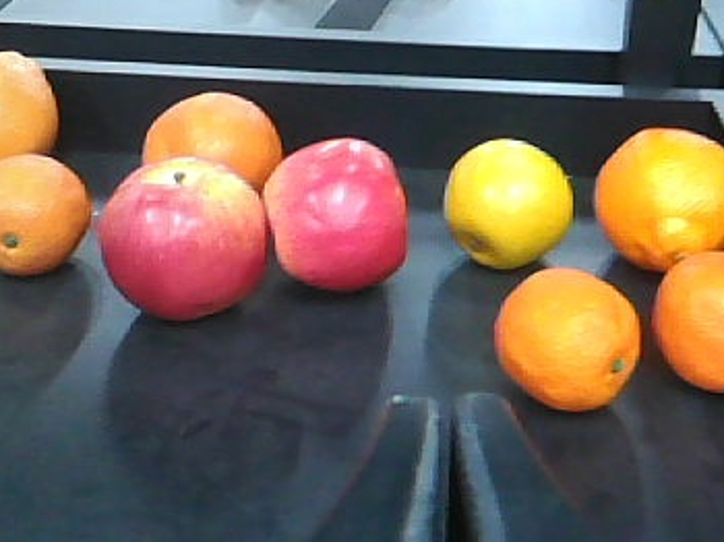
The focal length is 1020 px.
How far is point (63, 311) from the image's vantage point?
637 mm

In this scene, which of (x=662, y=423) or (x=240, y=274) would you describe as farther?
(x=240, y=274)

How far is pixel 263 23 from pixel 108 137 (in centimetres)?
34.3

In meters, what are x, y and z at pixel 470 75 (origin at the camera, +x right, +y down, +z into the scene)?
(0.094, -0.169, 0.877)

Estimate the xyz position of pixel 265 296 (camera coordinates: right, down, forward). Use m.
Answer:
(-0.059, 0.016, 0.649)

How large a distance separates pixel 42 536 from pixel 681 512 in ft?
0.94

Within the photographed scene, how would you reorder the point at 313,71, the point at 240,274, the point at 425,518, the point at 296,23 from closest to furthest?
the point at 425,518 → the point at 240,274 → the point at 313,71 → the point at 296,23

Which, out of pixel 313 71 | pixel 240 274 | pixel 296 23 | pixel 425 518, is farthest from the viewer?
pixel 296 23

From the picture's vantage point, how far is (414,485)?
0.315ft

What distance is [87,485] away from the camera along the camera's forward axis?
0.50 metres

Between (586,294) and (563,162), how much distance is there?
0.980 ft

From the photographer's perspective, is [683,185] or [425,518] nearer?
[425,518]

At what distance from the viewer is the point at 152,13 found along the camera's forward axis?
1.16 meters

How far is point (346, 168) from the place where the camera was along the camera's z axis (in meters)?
0.61

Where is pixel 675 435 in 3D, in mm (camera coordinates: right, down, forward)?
(161, 84, 522)

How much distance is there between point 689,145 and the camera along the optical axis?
63.6cm

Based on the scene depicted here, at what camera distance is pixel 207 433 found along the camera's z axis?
0.54 m

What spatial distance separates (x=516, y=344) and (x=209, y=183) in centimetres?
20.1

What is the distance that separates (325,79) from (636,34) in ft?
0.79

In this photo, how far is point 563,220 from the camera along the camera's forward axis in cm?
64.5

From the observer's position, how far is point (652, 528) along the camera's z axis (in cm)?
46.8

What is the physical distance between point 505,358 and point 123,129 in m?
0.43
